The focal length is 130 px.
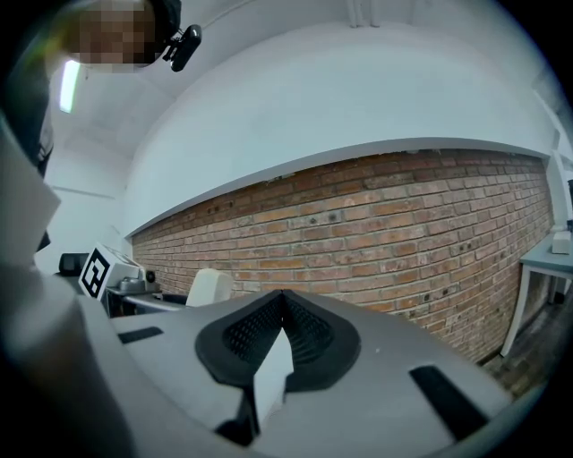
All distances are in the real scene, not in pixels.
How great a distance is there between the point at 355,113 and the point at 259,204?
60.0 cm

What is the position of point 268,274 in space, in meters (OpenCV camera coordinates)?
(-0.088, 0.237, 0.640)

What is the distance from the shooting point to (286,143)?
495 mm

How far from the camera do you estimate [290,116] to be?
497mm

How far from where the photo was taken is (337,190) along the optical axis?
0.556 metres

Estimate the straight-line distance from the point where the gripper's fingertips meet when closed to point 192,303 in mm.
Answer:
99

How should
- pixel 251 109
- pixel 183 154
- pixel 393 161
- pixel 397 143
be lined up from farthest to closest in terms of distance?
pixel 183 154, pixel 251 109, pixel 393 161, pixel 397 143

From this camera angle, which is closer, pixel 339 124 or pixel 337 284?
pixel 339 124

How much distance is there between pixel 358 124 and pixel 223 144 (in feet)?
2.122

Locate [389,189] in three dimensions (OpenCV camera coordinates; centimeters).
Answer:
(43.8, -15.5, 47.8)

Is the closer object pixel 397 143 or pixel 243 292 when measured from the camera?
pixel 397 143

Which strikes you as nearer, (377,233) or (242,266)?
(377,233)

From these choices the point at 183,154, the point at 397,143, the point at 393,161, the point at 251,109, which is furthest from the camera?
the point at 183,154

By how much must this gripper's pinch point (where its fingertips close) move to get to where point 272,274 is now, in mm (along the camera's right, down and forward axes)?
(-58, 181, 525)

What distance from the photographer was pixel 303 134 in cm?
47.4

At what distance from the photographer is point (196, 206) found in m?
0.861

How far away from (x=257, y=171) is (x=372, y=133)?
0.472 meters

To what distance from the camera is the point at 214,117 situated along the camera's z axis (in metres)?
0.683

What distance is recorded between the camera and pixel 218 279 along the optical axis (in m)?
0.135

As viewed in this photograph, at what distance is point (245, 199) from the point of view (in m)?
0.714

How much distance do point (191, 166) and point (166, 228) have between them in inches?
27.81

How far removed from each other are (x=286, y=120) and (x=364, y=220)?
546mm

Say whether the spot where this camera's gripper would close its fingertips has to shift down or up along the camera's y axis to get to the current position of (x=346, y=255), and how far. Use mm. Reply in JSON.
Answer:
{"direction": "down", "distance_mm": 69}

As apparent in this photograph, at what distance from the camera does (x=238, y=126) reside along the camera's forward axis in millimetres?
595

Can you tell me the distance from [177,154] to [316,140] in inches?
40.81

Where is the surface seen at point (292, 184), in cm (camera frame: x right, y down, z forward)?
(3.0, -19.7, 62.6)

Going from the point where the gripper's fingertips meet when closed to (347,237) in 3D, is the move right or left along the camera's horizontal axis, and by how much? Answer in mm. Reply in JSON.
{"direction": "right", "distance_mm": 263}
